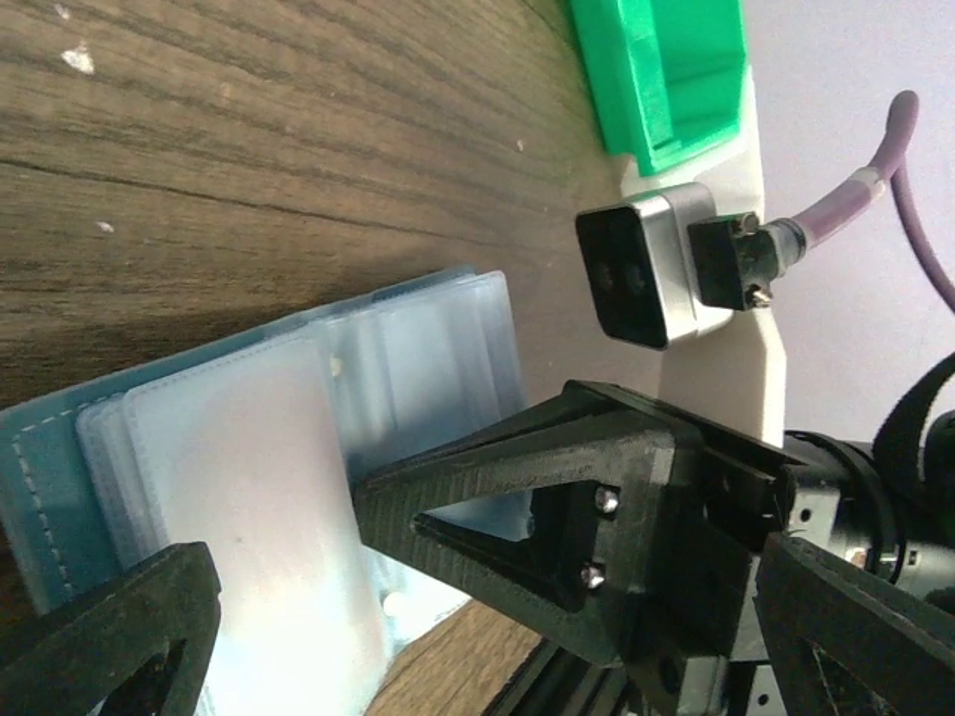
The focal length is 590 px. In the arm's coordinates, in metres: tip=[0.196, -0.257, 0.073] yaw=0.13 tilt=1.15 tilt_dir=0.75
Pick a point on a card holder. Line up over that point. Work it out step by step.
Card holder: pixel (284, 448)
Going straight down, the gripper lands at: (265, 547)
Offset right in the image ≈ 0.005 m
Offset up in the image ≈ 0.021 m
Image right, in the arm's axes = (cos(yaw), sin(yaw)) = (cos(0.13), sin(0.13)) = (0.992, 0.130)
Image up, in the arm's axes = (-sin(yaw), cos(yaw)) = (-0.130, 0.992)
Move = offset right × image right + offset up × image up = 0.005 × (0.992, 0.130) + 0.021 × (-0.130, 0.992) = (0.002, 0.021) m
Goal = tip + move = (0.196, -0.257) + (0.002, 0.021) = (0.198, -0.236) m
Length of the move = √(0.002² + 0.021²) = 0.021 m
Lined up before the move (within 0.02 m)? 0.021 ≥ 0.02, so no
